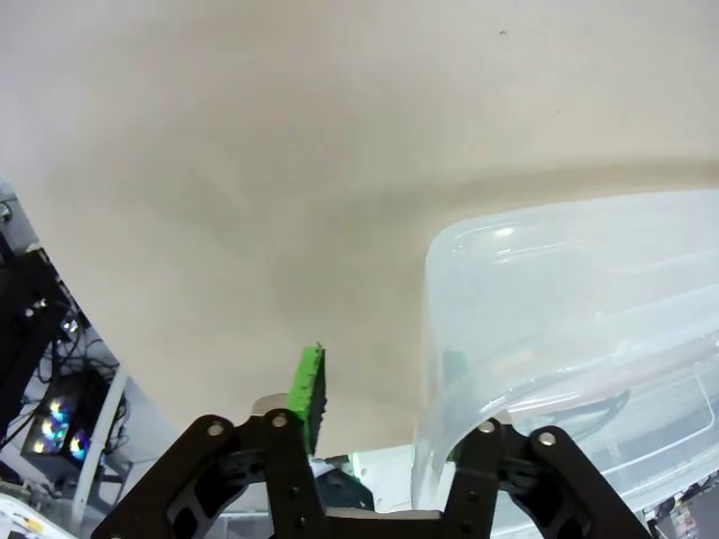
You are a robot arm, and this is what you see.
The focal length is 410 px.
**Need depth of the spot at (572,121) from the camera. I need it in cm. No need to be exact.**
15 centimetres, roughly.

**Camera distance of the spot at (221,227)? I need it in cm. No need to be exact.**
It's about 17 centimetres away.

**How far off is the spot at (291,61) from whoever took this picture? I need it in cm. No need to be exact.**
It's 13 centimetres away.

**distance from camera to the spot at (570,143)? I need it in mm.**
155 millimetres, roughly.

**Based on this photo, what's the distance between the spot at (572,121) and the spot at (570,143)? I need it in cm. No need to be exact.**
My estimate is 1 centimetre.

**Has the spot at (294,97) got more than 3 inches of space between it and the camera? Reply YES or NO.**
YES

